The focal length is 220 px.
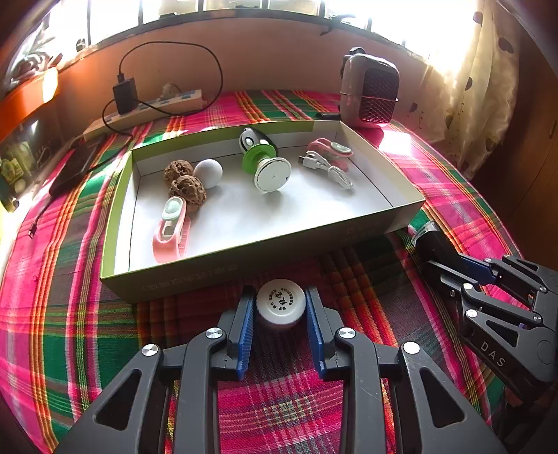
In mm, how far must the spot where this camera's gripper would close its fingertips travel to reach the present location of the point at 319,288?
28

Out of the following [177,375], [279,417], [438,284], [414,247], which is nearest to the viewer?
[177,375]

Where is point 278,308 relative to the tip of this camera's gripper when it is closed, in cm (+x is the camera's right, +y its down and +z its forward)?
(0.0, 0.3, -2.2)

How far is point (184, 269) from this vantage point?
104 millimetres

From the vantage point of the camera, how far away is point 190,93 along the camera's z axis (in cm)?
32.7

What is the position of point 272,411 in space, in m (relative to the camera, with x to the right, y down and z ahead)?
(-0.003, 0.093, 0.087)

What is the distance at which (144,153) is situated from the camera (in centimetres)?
17.4

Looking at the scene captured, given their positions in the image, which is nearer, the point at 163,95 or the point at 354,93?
the point at 354,93

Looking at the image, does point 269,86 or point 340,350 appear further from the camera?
point 269,86

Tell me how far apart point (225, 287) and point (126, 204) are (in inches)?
4.31

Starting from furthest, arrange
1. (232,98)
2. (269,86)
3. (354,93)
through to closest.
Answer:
(269,86), (232,98), (354,93)

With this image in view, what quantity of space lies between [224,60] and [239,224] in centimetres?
43.7

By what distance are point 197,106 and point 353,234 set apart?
0.36 meters

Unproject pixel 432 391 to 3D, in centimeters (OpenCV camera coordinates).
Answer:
(5.2, 5.2, 4.4)

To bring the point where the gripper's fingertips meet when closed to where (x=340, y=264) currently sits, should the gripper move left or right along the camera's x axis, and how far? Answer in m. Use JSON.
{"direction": "right", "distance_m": 0.044}

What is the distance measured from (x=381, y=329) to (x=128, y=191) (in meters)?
0.22

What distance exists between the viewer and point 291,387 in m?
0.10

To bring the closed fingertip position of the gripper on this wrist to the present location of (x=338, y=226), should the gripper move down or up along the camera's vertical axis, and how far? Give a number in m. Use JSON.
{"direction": "up", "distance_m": 0.041}

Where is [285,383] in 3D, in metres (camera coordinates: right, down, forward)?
(0.003, 0.080, 0.098)

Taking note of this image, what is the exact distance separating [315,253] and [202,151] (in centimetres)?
15.4

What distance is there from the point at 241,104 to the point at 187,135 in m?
0.22

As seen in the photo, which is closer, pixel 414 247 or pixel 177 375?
pixel 177 375

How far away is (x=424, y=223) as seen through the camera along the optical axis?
0.19 m

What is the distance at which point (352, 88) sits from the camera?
256 millimetres

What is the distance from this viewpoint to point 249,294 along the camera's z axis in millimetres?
110

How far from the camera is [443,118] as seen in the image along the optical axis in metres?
0.47

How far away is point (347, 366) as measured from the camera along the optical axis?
65 mm
